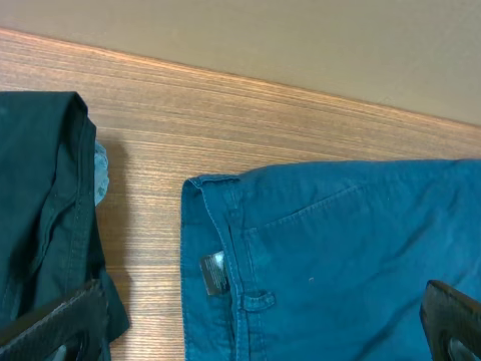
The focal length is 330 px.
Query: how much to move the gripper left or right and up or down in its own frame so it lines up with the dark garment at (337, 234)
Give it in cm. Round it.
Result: In the end effector's frame, pointing the fingers straight at the dark garment at (337, 234) calls for a shift of 7 cm right and 13 cm down.
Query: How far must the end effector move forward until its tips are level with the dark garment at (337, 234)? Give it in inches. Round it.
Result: For the fingertips to be even with the dark garment at (337, 234), the arm must advance 8 in.
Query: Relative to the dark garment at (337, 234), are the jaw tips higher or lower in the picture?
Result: In the picture, the jaw tips appear lower than the dark garment at (337, 234).
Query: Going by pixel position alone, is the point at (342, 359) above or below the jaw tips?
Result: In the shot, the point at (342, 359) is below the jaw tips.
